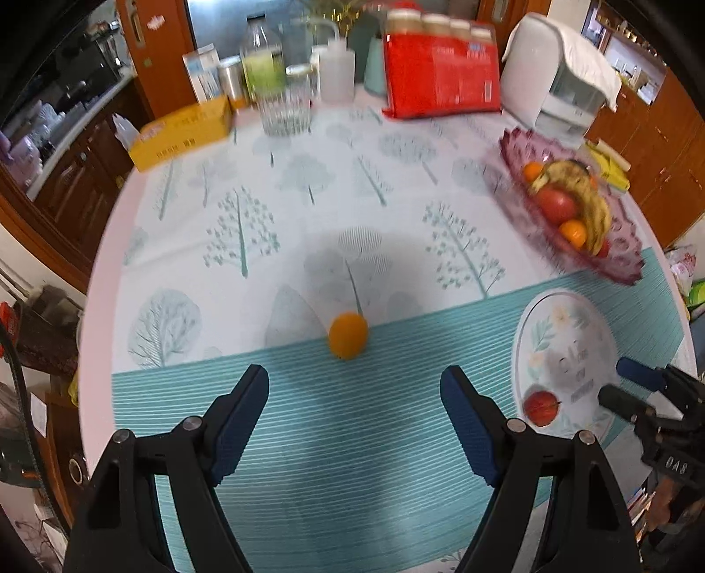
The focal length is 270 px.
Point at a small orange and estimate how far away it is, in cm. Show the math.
Location: (347, 335)
Opposite edges: (348, 311), (348, 359)
Apparent size = 359 - 311 = 48 px
Physical size: about 3.7 cm
Depth = focal length * physical size / apparent size = 270 * 3.7 / 48 = 20.8 cm
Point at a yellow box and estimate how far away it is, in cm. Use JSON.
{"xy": [185, 132], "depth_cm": 31.2}
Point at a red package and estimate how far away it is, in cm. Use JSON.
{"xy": [440, 79], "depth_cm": 31.7}
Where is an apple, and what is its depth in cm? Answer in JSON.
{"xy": [542, 407], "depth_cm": 18.1}
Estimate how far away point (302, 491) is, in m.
0.174
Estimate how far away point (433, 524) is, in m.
0.162
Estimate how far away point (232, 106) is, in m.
0.376
